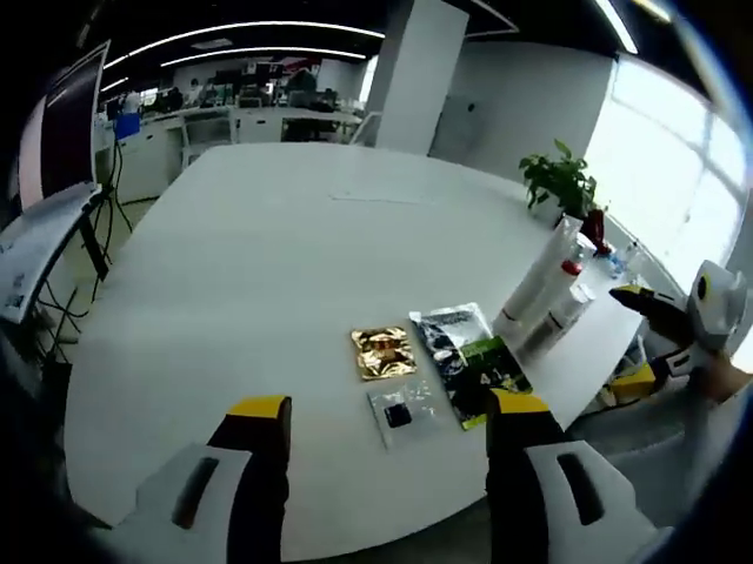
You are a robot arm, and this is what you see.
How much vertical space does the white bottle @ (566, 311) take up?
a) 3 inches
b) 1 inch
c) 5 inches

c)

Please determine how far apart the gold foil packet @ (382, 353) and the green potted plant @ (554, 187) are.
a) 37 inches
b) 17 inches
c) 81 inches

a)

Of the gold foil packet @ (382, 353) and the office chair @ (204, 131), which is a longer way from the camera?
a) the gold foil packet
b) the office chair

b)

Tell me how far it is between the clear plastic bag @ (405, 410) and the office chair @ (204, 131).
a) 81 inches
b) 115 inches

a)

